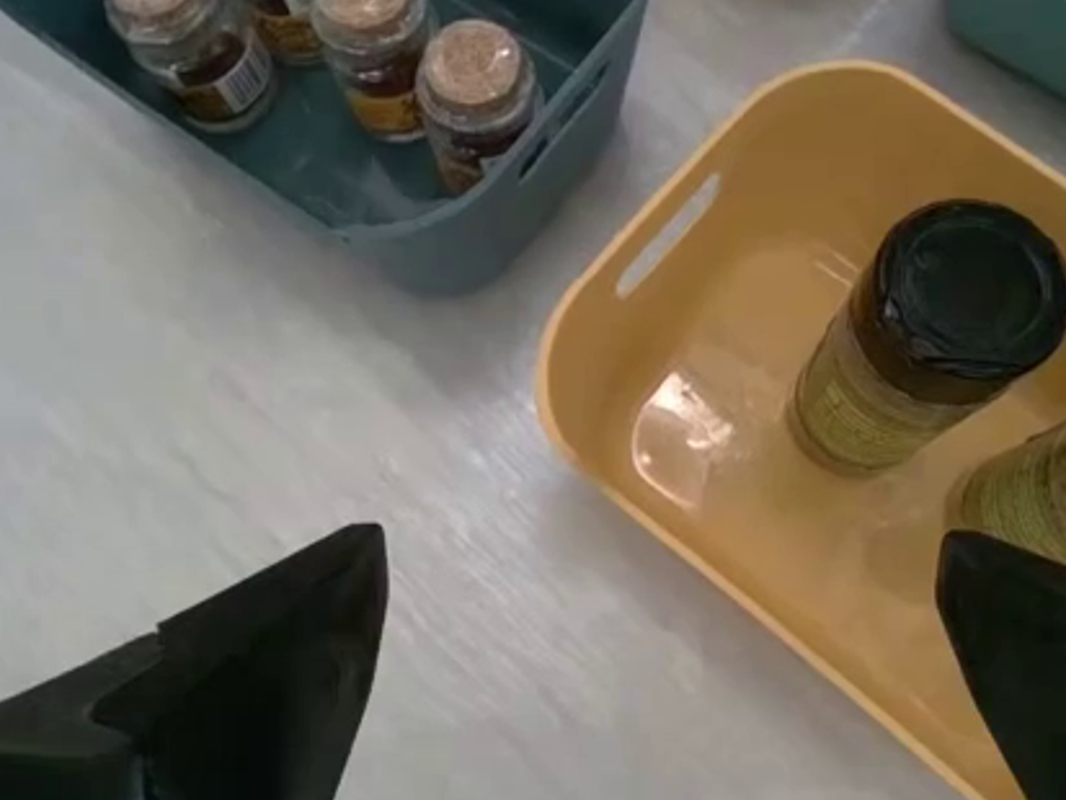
Q1. If a spotlight crossed the photo starting at the left edge, would it light the dark-topped jar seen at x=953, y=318 before or after lighting the centre?
A1. After.

Q2. Moving the dark-topped jar which way, left or right, would make it more off-centre in the picture?
A2. Right.

